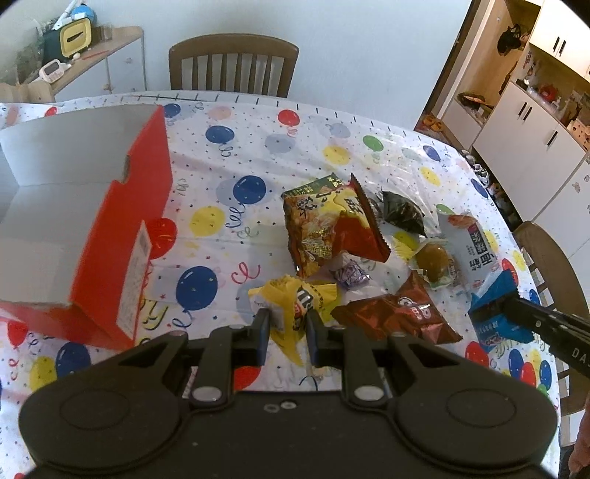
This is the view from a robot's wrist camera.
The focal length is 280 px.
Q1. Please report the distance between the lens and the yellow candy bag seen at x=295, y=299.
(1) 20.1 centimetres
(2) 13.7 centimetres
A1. (2)

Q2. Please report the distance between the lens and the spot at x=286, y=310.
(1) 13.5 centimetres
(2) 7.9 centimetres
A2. (1)

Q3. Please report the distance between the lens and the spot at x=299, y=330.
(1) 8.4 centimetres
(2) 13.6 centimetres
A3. (2)

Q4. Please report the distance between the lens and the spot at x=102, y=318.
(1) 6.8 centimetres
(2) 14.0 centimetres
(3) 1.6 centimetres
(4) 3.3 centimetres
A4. (2)

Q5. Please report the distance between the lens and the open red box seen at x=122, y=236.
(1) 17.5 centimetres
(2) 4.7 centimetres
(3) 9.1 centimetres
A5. (1)

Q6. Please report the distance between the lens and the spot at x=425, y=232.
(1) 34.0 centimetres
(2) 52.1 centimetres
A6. (1)

